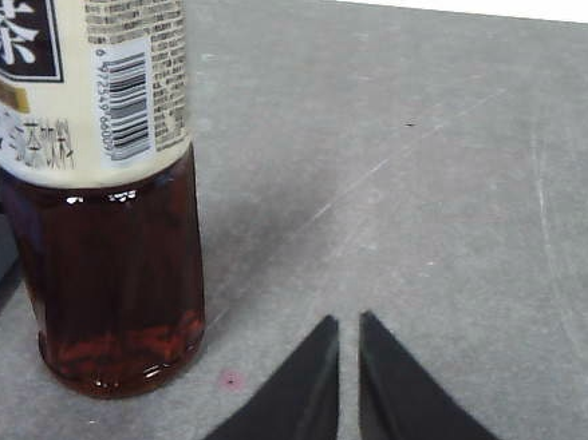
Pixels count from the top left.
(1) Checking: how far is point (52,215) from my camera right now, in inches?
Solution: I'd say 7.6 inches.
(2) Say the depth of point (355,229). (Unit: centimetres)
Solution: I'd say 33.7 centimetres.
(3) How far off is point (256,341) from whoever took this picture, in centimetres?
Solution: Approximately 27.1 centimetres.
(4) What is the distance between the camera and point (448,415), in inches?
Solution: Around 3.2 inches.
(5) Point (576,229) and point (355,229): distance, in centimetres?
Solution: Roughly 13.3 centimetres in a straight line.
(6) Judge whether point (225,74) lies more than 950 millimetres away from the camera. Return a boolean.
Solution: false
